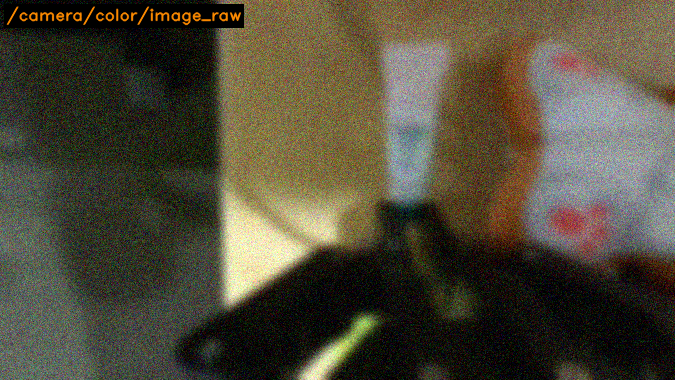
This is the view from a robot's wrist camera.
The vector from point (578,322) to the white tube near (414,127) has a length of 0.079 m.
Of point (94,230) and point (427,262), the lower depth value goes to point (427,262).
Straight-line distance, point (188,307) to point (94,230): 0.325 m.
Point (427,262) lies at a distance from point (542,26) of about 0.117 m.
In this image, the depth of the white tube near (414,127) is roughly 0.142 m.
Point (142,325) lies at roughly 1.133 m from the camera.
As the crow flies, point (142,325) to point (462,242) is 1.227 m.
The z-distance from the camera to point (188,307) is 1.124 m.
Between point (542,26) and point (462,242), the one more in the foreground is point (462,242).
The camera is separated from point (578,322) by 0.112 m.
